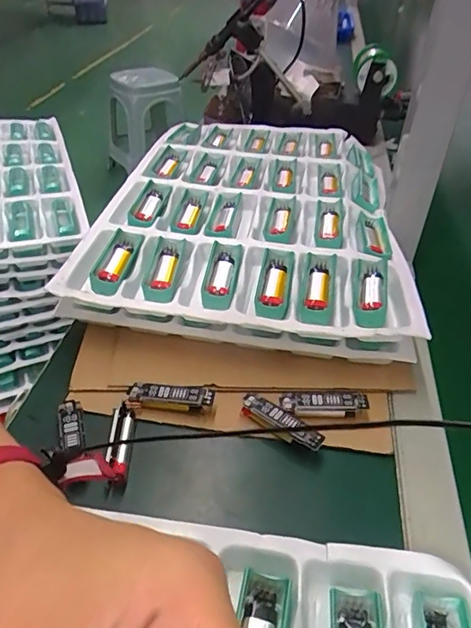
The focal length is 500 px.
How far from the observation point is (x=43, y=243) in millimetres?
666

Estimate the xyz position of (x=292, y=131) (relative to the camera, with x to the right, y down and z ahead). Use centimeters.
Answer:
(8.3, -26.6, 72.3)

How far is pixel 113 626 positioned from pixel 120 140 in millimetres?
2299

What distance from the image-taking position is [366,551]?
0.297 metres

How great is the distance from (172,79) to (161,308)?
193.9 cm

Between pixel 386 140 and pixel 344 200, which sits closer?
pixel 344 200

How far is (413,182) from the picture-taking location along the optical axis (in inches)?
23.10

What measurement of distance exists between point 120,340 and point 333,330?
189 mm

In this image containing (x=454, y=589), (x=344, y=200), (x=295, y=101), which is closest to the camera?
(x=454, y=589)

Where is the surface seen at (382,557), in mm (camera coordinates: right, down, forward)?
(87, 144, 293)

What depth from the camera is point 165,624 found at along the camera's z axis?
141 millimetres

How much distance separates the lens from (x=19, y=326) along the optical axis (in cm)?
73.0

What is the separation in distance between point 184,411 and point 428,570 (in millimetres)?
199

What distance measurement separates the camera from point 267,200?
566 mm

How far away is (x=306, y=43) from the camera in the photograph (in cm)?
81.6

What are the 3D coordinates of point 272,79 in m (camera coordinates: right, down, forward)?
(0.061, -0.379, 0.801)

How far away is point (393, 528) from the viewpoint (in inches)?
13.74

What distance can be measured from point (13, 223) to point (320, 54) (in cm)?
54.8

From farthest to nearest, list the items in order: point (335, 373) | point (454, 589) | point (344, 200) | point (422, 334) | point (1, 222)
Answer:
point (1, 222) → point (344, 200) → point (335, 373) → point (422, 334) → point (454, 589)

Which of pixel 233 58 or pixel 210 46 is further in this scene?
pixel 233 58

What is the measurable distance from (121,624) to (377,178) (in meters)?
0.621

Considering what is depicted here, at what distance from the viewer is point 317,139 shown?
70.0cm

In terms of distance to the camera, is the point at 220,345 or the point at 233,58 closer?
the point at 220,345
